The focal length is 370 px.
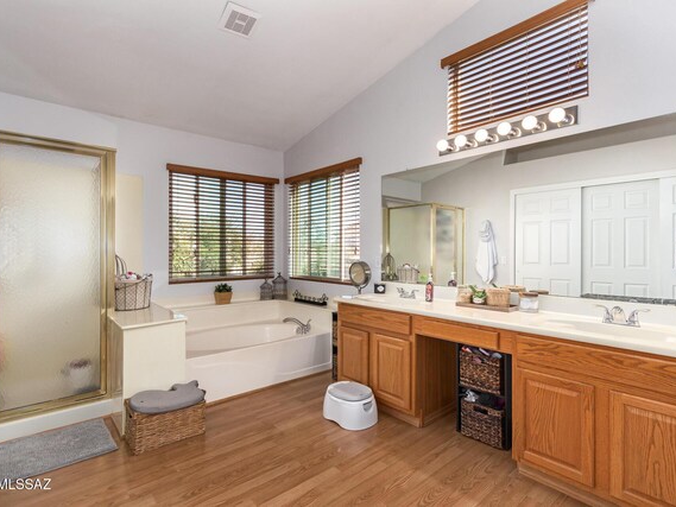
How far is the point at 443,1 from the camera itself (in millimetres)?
2740

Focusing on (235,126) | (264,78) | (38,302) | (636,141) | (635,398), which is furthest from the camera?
(235,126)

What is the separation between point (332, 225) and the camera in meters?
4.15

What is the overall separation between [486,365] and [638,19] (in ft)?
7.17

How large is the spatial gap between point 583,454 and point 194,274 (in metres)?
3.73

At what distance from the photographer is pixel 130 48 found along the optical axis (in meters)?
2.65

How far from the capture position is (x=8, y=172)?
2.41m

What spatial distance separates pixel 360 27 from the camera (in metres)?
2.83

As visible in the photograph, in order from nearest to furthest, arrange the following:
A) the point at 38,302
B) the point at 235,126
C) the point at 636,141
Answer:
the point at 636,141 < the point at 38,302 < the point at 235,126

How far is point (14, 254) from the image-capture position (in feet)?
8.01

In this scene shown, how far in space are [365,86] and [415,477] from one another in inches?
132

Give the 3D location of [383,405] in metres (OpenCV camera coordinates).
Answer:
(0.35, 1.18, 2.85)

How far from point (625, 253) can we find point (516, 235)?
23.7 inches

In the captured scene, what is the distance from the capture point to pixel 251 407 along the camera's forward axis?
2939 millimetres

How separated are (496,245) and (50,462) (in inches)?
125

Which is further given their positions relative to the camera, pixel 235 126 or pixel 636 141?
pixel 235 126

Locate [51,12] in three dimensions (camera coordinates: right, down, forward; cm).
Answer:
(-179, -150, 224)

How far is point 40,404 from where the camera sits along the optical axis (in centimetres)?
253

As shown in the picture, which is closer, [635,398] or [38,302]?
[635,398]

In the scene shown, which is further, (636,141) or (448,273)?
(448,273)

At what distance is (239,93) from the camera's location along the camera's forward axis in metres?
3.42

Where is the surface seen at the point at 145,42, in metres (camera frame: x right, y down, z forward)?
(-1.39, -1.53, 2.62)

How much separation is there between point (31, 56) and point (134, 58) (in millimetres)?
666
